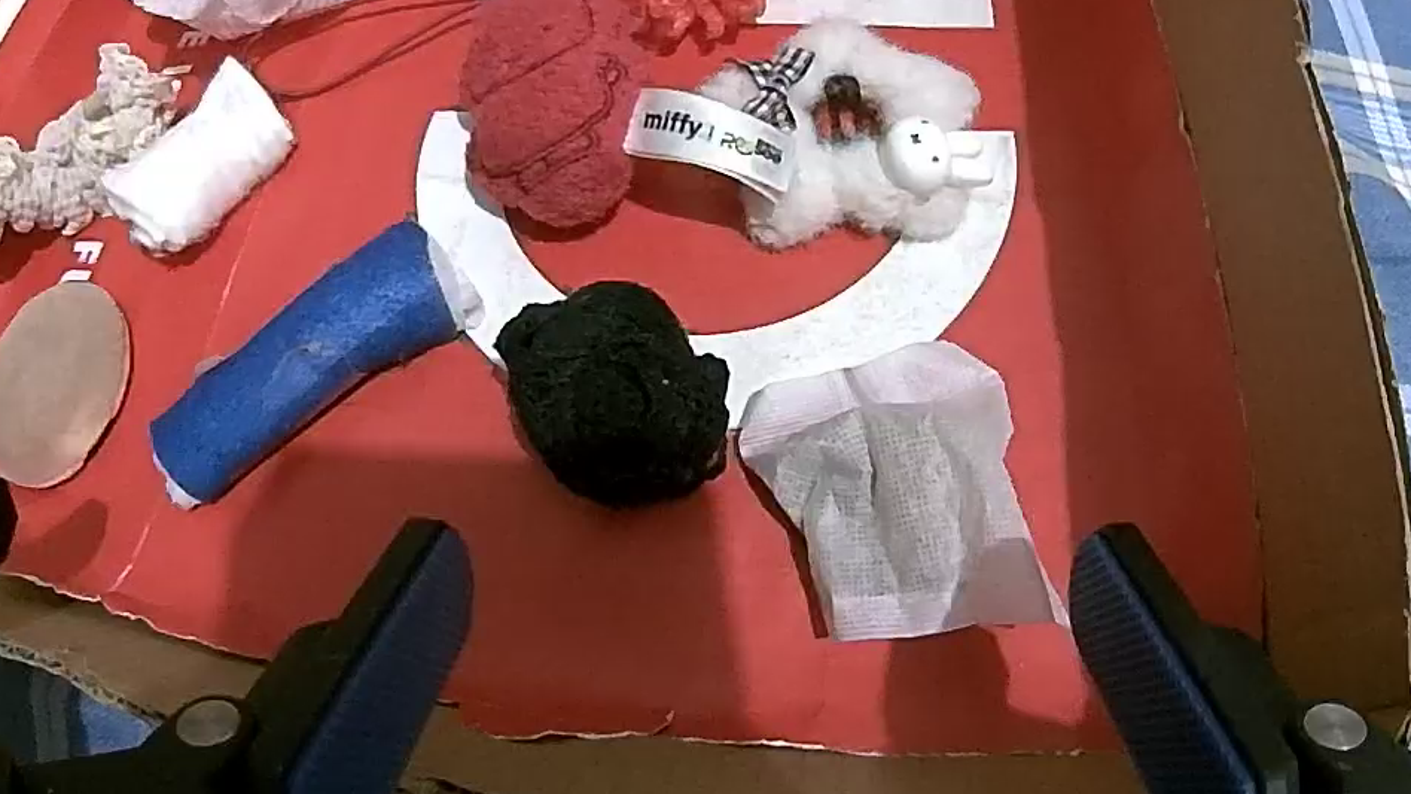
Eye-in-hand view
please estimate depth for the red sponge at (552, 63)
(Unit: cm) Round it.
~18 centimetres
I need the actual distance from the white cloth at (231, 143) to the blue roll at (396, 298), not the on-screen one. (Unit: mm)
~72 millimetres
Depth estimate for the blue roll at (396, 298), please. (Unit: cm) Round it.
~17 centimetres
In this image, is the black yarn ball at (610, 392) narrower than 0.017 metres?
no
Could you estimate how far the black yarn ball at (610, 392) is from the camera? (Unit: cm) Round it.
~15 centimetres
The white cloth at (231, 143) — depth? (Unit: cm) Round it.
~19 centimetres
